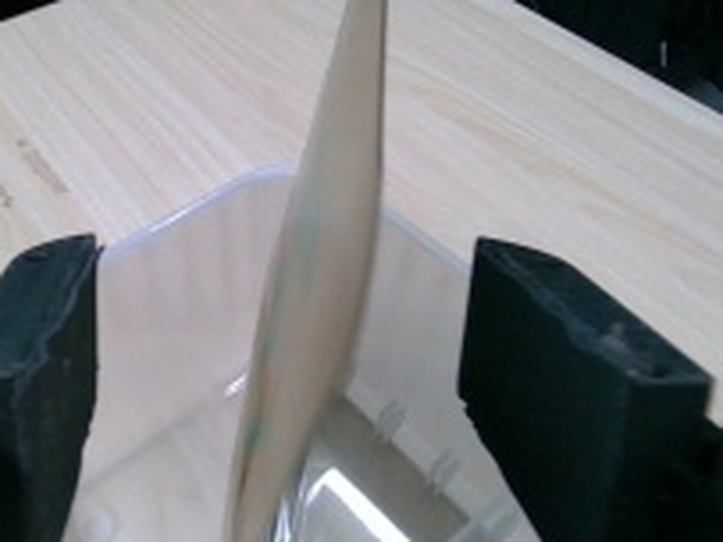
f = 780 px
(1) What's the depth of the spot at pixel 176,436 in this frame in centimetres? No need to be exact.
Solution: Around 28 cm.
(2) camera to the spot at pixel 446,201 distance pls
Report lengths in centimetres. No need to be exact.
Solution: Around 38 cm.
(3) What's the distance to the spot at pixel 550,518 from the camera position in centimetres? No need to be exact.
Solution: Around 9 cm.
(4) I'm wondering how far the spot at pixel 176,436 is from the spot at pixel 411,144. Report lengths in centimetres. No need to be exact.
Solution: Around 20 cm.
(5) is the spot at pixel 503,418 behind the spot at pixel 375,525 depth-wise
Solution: Nope.
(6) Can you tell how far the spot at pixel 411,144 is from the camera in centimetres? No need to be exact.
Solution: Around 41 cm.
